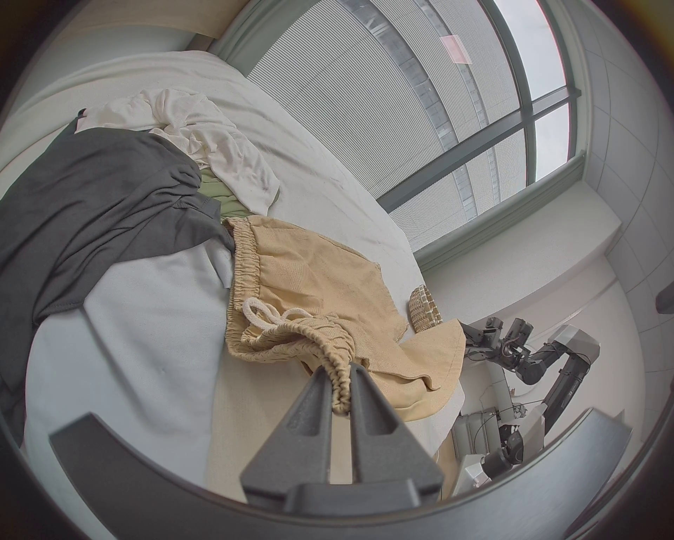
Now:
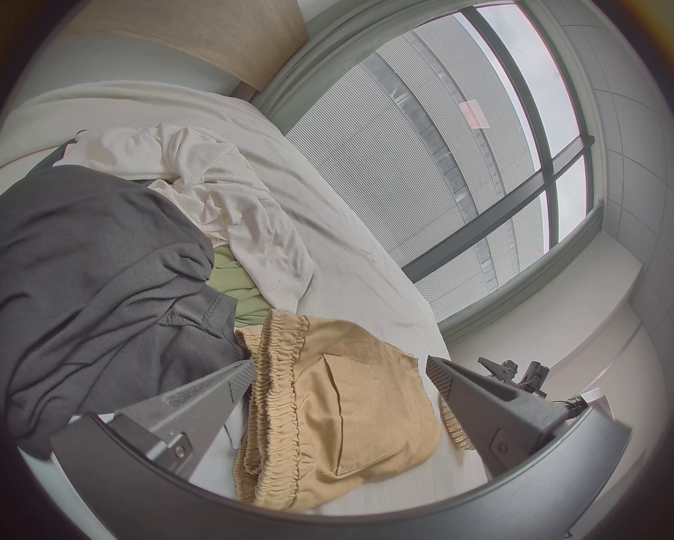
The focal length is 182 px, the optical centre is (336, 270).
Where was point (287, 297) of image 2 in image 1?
[258, 203]
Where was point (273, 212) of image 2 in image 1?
[241, 141]
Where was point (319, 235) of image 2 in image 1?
[284, 162]
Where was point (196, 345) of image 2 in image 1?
[197, 218]
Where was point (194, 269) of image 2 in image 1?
[190, 179]
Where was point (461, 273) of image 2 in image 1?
[435, 204]
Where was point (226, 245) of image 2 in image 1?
[208, 167]
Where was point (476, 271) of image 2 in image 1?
[450, 202]
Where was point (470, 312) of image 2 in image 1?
[444, 242]
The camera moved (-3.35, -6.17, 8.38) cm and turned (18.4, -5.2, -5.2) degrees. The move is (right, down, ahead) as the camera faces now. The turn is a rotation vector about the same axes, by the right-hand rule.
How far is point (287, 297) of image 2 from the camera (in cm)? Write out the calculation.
Match in image 1: (258, 203)
Lens distortion: too large to triangulate
Depth by eye ≈ 23.2 cm
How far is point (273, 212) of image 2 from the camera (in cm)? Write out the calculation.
Match in image 1: (241, 141)
Lens distortion: too large to triangulate
Depth by eye ≈ 24.6 cm
